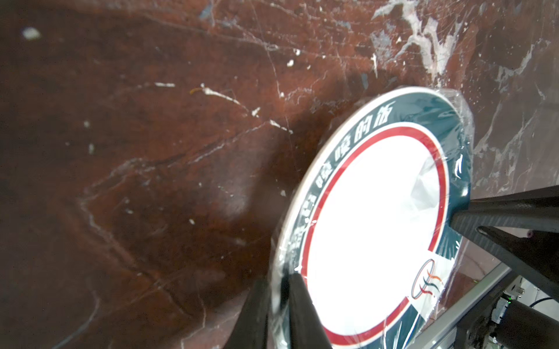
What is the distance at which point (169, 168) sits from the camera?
0.251 ft

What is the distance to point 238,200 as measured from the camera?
9.1cm

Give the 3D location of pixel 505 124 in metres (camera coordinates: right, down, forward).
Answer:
(0.254, -0.052, 0.218)

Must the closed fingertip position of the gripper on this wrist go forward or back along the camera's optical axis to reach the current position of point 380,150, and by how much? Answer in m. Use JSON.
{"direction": "forward", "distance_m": 0.021}

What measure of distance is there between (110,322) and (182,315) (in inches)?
1.02

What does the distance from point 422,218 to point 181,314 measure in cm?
17.2

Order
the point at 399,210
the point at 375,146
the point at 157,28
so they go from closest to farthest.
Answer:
the point at 157,28 → the point at 375,146 → the point at 399,210

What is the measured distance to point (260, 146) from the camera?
0.092m

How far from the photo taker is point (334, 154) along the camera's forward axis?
0.089m

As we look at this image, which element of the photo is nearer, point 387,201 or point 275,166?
point 275,166

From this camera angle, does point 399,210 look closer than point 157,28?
No

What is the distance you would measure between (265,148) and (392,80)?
9.5 centimetres

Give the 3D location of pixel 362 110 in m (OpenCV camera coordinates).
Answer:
(0.038, -0.027, 0.088)

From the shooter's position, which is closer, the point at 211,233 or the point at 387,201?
the point at 211,233

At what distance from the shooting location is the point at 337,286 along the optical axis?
0.123 meters

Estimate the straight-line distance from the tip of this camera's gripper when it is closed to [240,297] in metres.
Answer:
0.023

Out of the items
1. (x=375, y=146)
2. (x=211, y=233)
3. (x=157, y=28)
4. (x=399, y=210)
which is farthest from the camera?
(x=399, y=210)

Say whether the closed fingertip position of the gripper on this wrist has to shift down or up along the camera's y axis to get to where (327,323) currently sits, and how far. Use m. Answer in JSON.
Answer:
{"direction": "down", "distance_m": 0.037}

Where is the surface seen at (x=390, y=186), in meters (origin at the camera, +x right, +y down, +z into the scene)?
(0.075, 0.008, 0.130)

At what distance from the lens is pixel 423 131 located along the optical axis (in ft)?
0.415

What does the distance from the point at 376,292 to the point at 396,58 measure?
5.95 inches

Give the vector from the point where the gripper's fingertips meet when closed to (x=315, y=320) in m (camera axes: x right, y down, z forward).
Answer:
(0.012, -0.004, -0.029)

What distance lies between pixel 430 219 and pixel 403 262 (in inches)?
1.54

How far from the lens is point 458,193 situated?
158 mm

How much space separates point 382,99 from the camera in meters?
0.093

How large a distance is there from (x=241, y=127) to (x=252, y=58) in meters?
0.028

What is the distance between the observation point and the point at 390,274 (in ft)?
0.488
